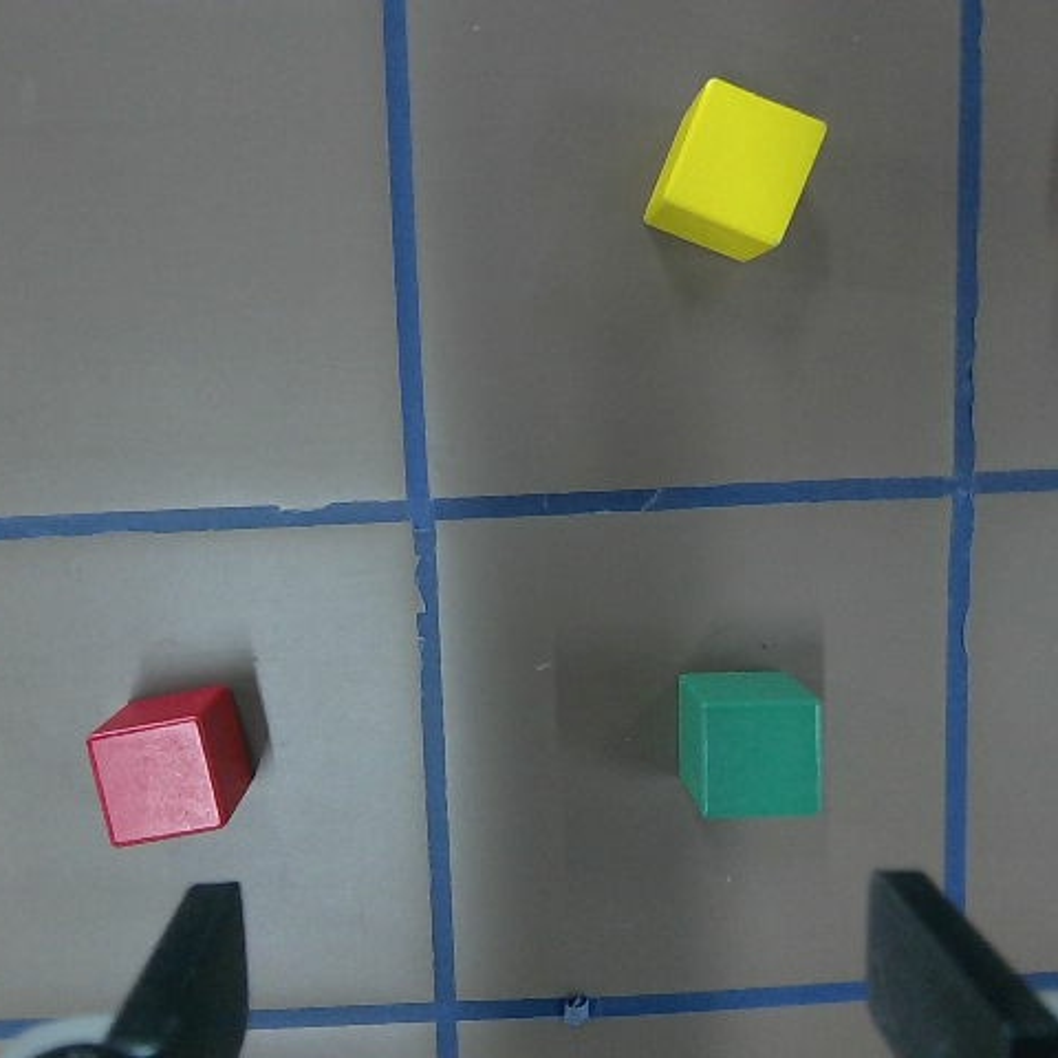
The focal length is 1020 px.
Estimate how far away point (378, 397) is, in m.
0.451
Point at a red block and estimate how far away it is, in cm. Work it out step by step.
Pixel: (170, 761)
Endpoints: (96, 779), (247, 751)
Size in pixels = √((247 − 96)² + (779 − 751)²) = 154 px
Real size ≈ 6.5 cm
Distance = focal length × real size ÷ size in pixels = 1020 × 6.5 ÷ 154 = 43.1 cm
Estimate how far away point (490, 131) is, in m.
0.437
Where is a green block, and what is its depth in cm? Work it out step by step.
Pixel: (750, 726)
Endpoints: (750, 673), (750, 816)
Size in pixels = 816 − 673 = 143 px
Real size ≈ 6.1 cm
Distance = focal length × real size ÷ size in pixels = 1020 × 6.1 ÷ 143 = 43.5 cm
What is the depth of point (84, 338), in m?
0.448
